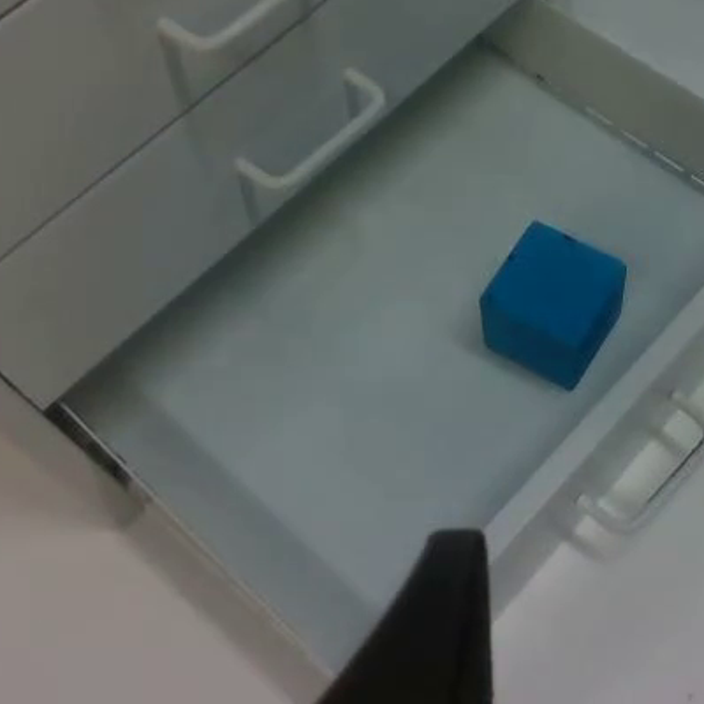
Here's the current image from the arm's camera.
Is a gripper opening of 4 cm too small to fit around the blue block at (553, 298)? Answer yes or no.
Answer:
yes
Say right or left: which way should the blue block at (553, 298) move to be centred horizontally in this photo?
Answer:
left
